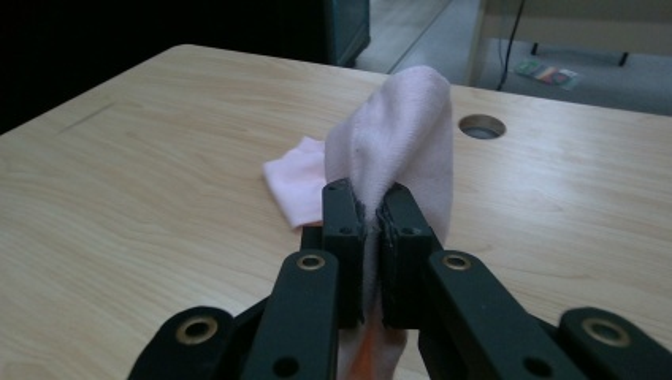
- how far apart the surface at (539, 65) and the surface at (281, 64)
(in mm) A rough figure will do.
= 1610
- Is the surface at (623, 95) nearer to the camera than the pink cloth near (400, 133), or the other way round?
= pink cloth near (400, 133)
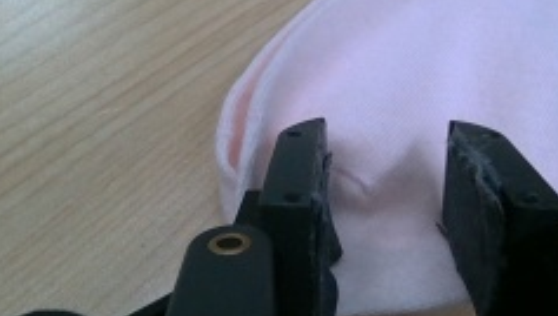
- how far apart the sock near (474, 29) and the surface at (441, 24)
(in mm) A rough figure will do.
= 9
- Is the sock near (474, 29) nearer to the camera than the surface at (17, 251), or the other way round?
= surface at (17, 251)
